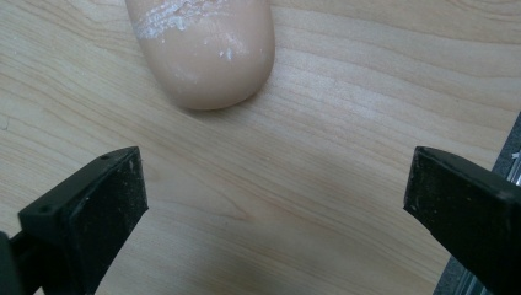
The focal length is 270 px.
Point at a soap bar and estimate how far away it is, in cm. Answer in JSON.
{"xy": [207, 38], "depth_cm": 10.2}
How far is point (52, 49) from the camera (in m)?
0.129
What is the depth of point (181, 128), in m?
0.131
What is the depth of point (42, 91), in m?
0.130
